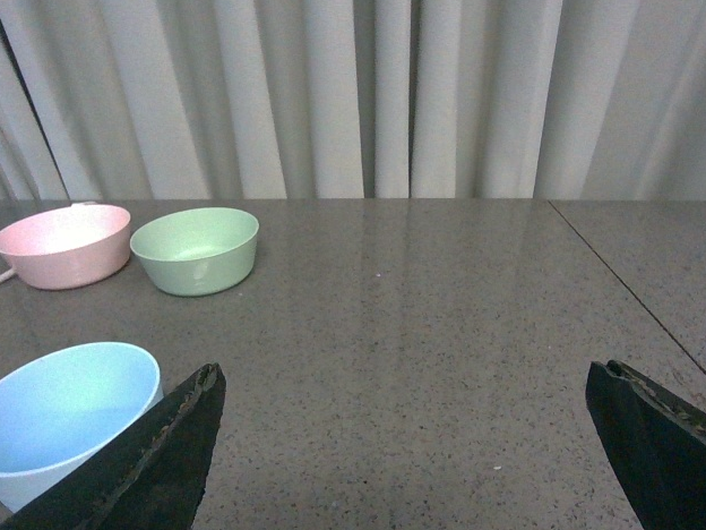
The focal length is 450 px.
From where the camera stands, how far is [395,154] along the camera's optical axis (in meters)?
0.605

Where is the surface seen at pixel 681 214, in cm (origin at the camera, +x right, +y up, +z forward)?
(42.1, 6.4, 56.8)

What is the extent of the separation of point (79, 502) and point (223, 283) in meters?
0.362

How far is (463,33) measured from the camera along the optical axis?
53.2cm

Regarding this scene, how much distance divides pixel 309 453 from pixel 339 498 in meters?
0.035

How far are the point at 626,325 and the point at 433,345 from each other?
0.548 ft

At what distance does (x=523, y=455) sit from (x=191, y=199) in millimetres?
546

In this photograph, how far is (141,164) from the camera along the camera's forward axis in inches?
25.19

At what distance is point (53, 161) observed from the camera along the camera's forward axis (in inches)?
24.80

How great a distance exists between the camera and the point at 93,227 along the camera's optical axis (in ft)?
1.604

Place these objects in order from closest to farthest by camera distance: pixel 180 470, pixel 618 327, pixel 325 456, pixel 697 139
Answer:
pixel 180 470 < pixel 325 456 < pixel 618 327 < pixel 697 139

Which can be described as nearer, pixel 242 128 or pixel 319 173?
pixel 242 128

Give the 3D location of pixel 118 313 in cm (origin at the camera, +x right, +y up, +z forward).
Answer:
(-20.5, -4.2, 39.2)

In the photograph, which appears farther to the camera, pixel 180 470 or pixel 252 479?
pixel 252 479

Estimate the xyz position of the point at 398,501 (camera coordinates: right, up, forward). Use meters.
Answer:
(0.024, -0.126, 0.237)

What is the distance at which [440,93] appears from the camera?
0.558m

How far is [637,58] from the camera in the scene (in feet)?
1.841

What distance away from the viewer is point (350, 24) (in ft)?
1.705

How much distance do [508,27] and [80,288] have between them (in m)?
0.548

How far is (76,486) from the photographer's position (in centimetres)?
6.3

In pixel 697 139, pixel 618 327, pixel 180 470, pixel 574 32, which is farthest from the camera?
pixel 697 139

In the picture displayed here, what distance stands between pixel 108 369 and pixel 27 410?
39 mm

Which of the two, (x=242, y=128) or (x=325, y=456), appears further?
(x=242, y=128)
